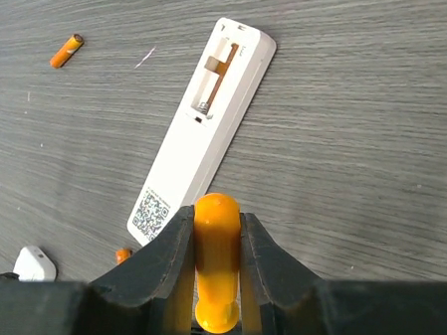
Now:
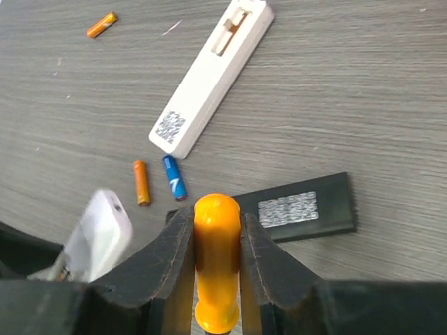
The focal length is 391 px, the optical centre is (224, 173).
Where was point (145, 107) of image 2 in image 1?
[124, 171]
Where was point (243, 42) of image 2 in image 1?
[235, 92]
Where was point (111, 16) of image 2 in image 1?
[74, 40]
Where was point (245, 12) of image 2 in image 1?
[234, 44]
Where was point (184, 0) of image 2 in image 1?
[157, 16]
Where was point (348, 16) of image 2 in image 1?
[393, 48]
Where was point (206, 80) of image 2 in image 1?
[189, 152]
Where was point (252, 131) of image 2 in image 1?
hidden
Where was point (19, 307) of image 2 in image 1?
on the gripper
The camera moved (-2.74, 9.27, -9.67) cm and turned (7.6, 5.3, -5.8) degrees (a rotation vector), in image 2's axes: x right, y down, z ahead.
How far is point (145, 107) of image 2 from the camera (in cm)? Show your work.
In image 1: (124, 171)
Lens distortion: small
With the camera's turn undone = (124, 171) rotated by (-7.6, -5.3, 5.8) degrees = (82, 211)
Parallax in y = 211 − 107 = 104 px
Pixels from centre = 211 − 173 = 38 px
Depth = (focal length × move down − pixels from centre × move ahead) / parallax = (391 × 9.27 − 38 × (-9.67)) / 104 = (3624.57 − (-367.46)) / 104 = 3992.03 / 104 = 38.4 cm
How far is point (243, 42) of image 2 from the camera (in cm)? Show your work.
In image 1: (235, 92)
Lens distortion: small
With the camera's turn undone = (235, 92) rotated by (-7.6, -5.3, 5.8) degrees = (204, 145)
Parallax in y = 145 − 42 = 103 px
Pixels from centre = 145 − 173 = -28 px
Depth = (focal length × move down − pixels from centre × move ahead) / parallax = (391 × 9.27 − (-28) × (-9.67)) / 103 = (3624.57 − 270.76) / 103 = 3353.81 / 103 = 32.6 cm
